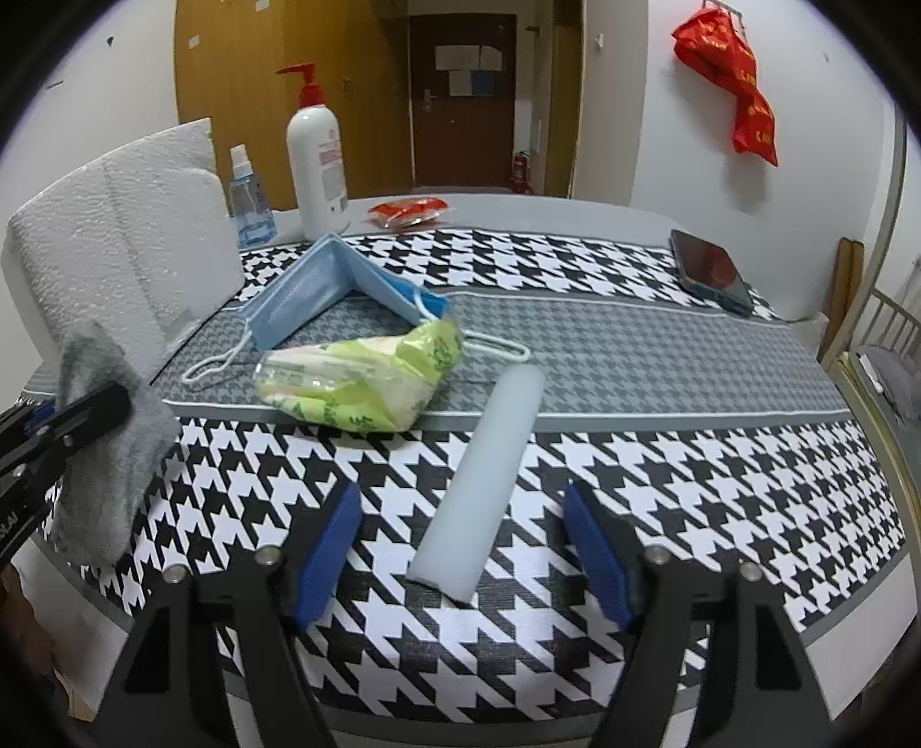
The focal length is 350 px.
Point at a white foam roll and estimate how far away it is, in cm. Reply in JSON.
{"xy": [455, 546], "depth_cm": 10.6}
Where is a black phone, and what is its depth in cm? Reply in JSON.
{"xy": [708, 274], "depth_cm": 25.4}
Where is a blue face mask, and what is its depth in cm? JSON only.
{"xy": [331, 268], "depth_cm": 21.3}
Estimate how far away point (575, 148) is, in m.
1.559
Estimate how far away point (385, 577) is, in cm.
10.7
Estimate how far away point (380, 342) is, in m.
0.142
